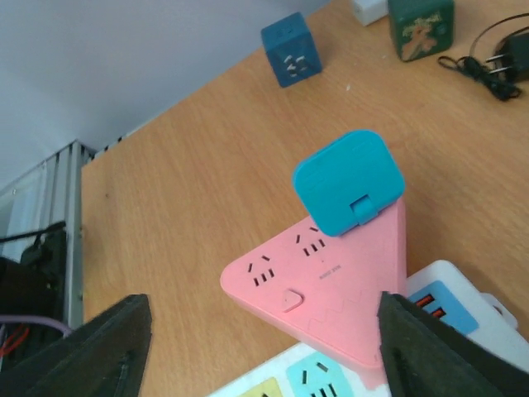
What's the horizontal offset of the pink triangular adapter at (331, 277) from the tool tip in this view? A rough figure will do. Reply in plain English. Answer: Laterally, the pink triangular adapter at (331, 277) lies away from the gripper tips by 43 mm right.
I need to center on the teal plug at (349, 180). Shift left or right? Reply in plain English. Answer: For alignment with the teal plug at (349, 180), the direction of travel is right.
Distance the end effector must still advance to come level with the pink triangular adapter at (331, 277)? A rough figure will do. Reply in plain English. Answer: Along where the gripper points, the separation between its tips and the pink triangular adapter at (331, 277) is 95 mm.
